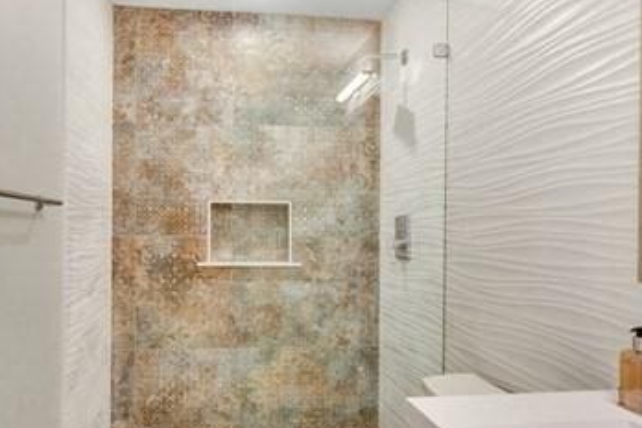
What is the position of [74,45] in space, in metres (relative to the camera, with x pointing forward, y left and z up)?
(2.12, 0.93, 0.63)

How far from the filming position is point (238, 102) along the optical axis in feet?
8.12

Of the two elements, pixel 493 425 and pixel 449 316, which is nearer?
pixel 493 425

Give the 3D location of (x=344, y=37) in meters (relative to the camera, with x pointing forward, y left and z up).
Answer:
(2.53, -0.10, 0.78)

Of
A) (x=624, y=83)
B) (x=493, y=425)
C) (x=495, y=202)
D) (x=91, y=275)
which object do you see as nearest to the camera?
(x=493, y=425)

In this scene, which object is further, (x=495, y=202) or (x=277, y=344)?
(x=277, y=344)

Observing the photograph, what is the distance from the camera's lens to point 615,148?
127 centimetres

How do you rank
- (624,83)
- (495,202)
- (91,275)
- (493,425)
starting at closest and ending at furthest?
(493,425), (624,83), (495,202), (91,275)

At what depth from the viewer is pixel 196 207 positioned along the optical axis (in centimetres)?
279

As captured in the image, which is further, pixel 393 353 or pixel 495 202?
pixel 393 353

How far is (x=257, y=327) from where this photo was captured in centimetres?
255

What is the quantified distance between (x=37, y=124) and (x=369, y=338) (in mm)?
1673

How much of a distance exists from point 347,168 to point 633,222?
4.76ft

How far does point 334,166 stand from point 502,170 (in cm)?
93

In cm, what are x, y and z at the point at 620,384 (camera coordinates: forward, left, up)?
(111, -58, -33)

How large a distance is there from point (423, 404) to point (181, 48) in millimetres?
2303

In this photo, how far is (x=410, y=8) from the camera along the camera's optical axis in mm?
2476

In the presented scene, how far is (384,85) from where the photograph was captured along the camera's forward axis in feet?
8.45

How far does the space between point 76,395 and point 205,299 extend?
2.63 feet

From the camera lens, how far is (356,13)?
2.60 metres

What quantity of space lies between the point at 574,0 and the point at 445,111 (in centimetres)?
81

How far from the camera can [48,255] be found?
5.88 ft

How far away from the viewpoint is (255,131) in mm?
2465
